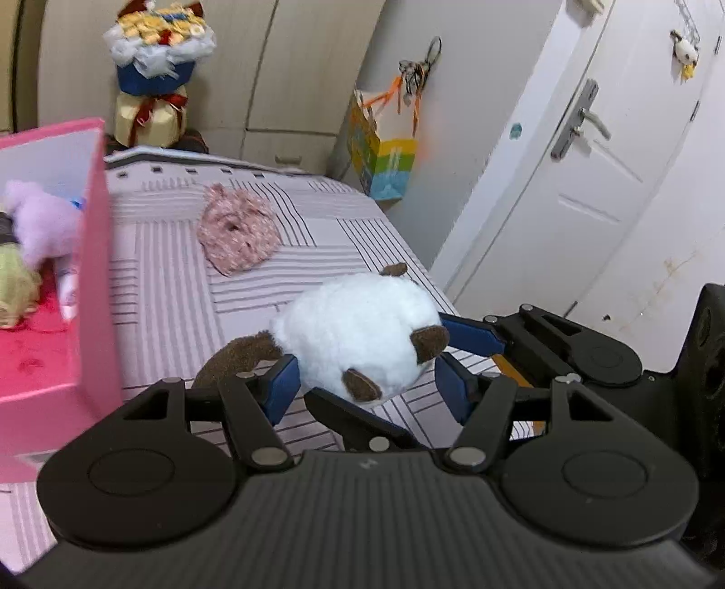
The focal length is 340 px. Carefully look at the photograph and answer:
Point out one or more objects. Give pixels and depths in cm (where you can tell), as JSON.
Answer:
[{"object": "white plush toy", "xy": [357, 335], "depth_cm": 14.2}, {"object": "pink floral cloth", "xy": [238, 236], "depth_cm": 30.3}, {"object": "white door", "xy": [589, 181], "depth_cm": 77.4}, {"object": "open pink box", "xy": [97, 253]}, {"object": "purple plush", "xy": [41, 222]}, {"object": "striped bed", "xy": [172, 290], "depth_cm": 26.8}]

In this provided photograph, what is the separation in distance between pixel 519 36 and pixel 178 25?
0.712 m

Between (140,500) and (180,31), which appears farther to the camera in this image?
(180,31)

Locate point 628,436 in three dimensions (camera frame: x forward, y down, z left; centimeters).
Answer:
(5.3, 3.5, -5.9)

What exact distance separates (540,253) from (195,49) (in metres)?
1.058

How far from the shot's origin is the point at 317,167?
4.002 ft

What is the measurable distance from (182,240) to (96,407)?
24.2 centimetres

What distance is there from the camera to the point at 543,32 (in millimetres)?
454

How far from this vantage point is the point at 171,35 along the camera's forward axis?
1.552 ft

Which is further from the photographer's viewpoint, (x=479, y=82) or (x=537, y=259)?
(x=537, y=259)

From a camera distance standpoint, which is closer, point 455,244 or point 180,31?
point 180,31

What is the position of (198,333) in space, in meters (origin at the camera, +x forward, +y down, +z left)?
(0.249, 0.044, 0.136)

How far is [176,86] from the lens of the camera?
58.6cm

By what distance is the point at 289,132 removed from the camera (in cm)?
105.3

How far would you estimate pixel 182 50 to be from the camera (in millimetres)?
502

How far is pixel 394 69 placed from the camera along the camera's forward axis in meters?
0.884

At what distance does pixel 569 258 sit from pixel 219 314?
1.127 metres

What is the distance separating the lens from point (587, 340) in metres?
0.148
